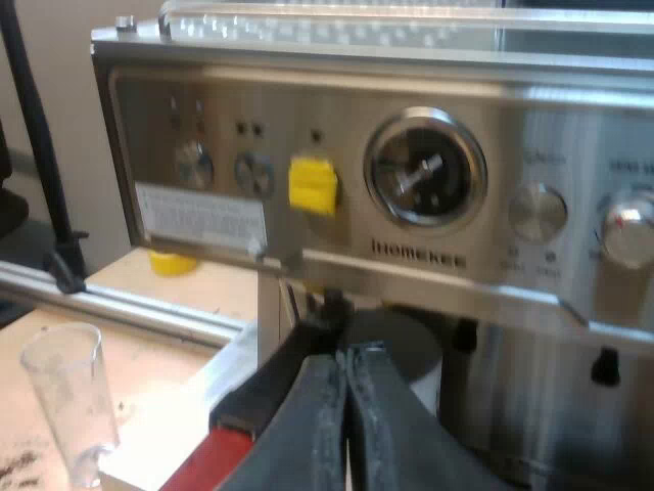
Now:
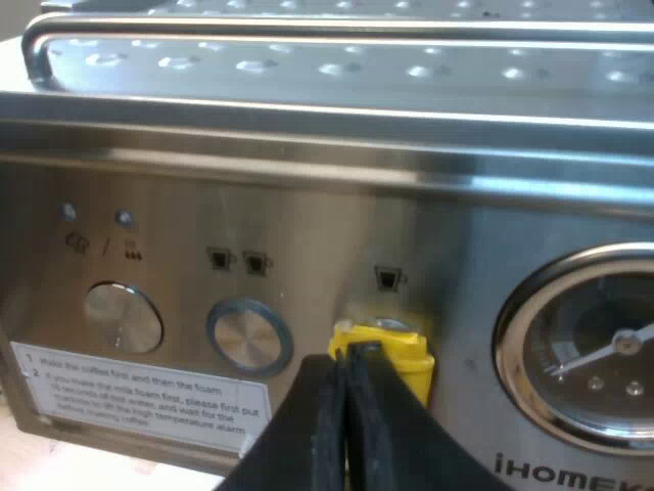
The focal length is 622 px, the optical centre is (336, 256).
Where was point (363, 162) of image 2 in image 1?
[300, 71]
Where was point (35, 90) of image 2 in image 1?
[163, 41]
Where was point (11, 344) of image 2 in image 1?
[135, 184]
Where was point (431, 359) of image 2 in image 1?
[336, 179]
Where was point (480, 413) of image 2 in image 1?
[363, 213]
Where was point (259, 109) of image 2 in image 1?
[258, 48]
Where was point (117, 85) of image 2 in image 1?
[199, 39]
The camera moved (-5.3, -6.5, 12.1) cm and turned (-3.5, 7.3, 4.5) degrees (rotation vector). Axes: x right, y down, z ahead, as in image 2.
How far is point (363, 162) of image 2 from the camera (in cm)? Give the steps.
Match in image 1: (300, 71)
Lens distortion: small
Without the rotation = (300, 71) rotated by (3.5, -7.3, -4.5) degrees = (201, 32)
Parallax in x = 201 - 363 = -162 px
Pixels from centre = 201 - 336 = -135 px
Depth = (focal length * move right - pixels from centre * move ahead) / parallax = (622 * (-5.3) - (-135) * 12.1) / (-162) = (-3296.6 - (-1633.5)) / (-162) = -1663.1 / (-162) = 10.3 cm
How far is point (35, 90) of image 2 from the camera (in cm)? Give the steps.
Match in image 1: (163, 41)
Lens distortion: small
Without the rotation = (163, 41) rotated by (3.5, -7.3, -4.5) degrees = (49, 5)
Parallax in y = 5 - 90 = -85 px
Pixels from centre = 5 - 256 = -251 px
Depth = (focal length * move down - pixels from centre * move ahead) / parallax = (622 * (-6.5) - (-251) * 12.1) / (-85) = (-4043 - (-3037.1)) / (-85) = -1005.9 / (-85) = 11.8 cm
